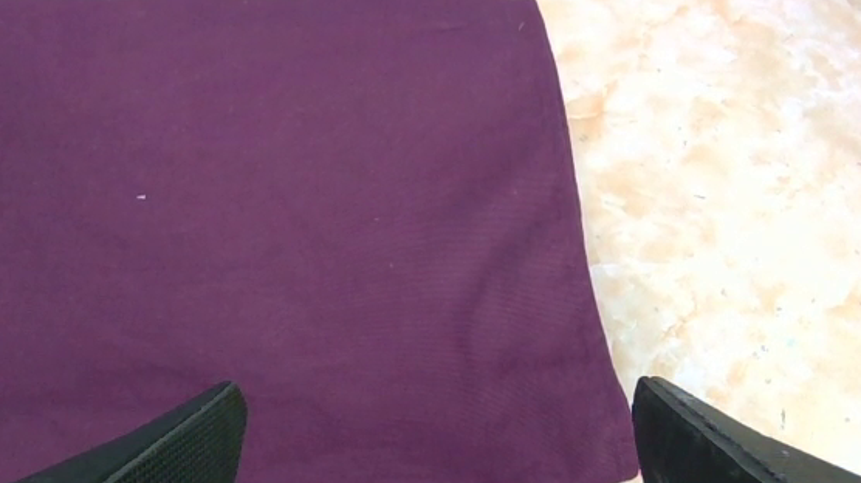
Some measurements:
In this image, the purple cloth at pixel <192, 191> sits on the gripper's left.
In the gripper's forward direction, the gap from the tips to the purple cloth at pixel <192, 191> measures 0.187 metres.
